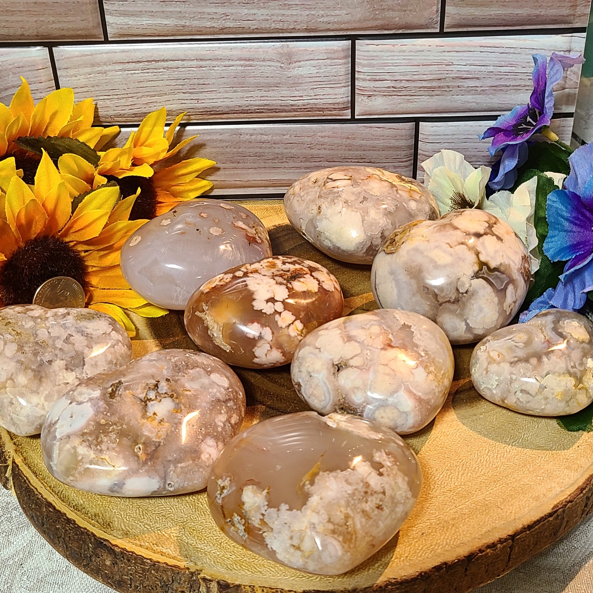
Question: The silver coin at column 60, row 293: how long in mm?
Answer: Approximately 23 mm.

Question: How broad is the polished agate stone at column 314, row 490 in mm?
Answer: Approximately 77 mm.

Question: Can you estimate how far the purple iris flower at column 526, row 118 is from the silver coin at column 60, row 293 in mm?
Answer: Approximately 241 mm.

